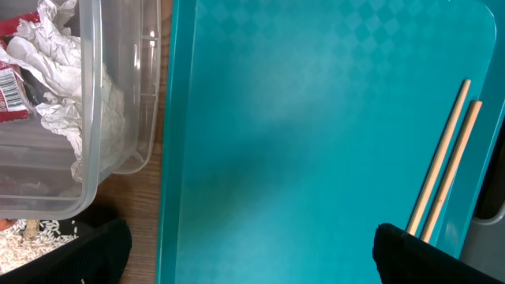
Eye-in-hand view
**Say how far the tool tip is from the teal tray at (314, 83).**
17.0 centimeters.

